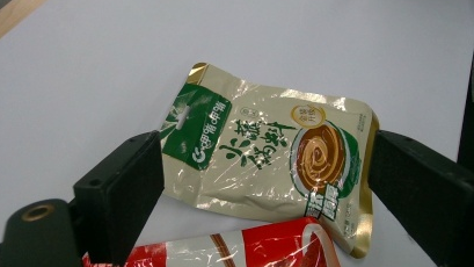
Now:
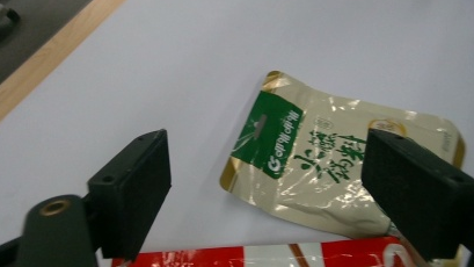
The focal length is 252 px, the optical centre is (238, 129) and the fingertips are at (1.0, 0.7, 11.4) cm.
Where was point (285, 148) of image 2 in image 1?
[210, 138]
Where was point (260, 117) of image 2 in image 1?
[184, 109]
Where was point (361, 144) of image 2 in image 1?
[284, 130]
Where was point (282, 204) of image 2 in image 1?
[206, 196]
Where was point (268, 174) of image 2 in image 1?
[193, 166]
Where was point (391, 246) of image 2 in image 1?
[309, 226]
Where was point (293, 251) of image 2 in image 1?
[215, 241]
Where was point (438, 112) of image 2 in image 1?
[355, 94]
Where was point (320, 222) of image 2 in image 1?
[244, 210]
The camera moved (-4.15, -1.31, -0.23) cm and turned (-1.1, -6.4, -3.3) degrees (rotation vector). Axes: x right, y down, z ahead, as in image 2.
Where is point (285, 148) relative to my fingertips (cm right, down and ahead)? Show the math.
In image 1: (210, 138)
Lens distortion: small
With the camera's turn undone = (210, 138) rotated by (1.1, 6.4, 3.3) degrees = (238, 132)
Shift in x = 238 - 285 = -47 px
Pixels from centre = 238 - 238 = 0 px
Depth = (focal length · move right - pixels from centre · move ahead) / shift = (252 · (-4.15) - 0 · (-0.23)) / (-47) = (-1045.8 - 0) / (-47) = -1045.8 / (-47) = 22.3 cm
Right of the camera = (x - centre x) · depth / focal length = (285 - 238) · 22.3 / 252 = 4.2 cm
Down from the camera = (y - centre y) · depth / focal length = (148 - 129) · 22.3 / 252 = 1.7 cm
From the fingertips = (right, down, depth) - fingertips = (4.2, 1.7, 22.3) - (1.0, 0.7, 11.4) = (3.2, 1.0, 10.9) cm
Between the fingers? no
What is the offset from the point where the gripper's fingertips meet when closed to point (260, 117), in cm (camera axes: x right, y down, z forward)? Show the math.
In image 1: (184, 109)
Lens distortion: small
With the camera's turn undone = (184, 109) rotated by (1.1, 6.4, 3.3) degrees = (214, 102)
Shift in x = 214 - 260 = -46 px
Pixels from centre = 214 - 238 = -24 px
Depth = (focal length · move right - pixels from centre · move ahead) / shift = (252 · (-4.15) - (-24) · (-0.23)) / (-46) = (-1045.8 - 5.52) / (-46) = -1051.32 / (-46) = 22.9 cm
Right of the camera = (x - centre x) · depth / focal length = (260 - 238) · 22.9 / 252 = 2.0 cm
Down from the camera = (y - centre y) · depth / focal length = (117 - 129) · 22.9 / 252 = -1.1 cm
From the fingertips = (right, down, depth) - fingertips = (2.0, -1.1, 22.9) - (1.0, 0.7, 11.4) = (1.0, -1.8, 11.5) cm
Between the fingers? no
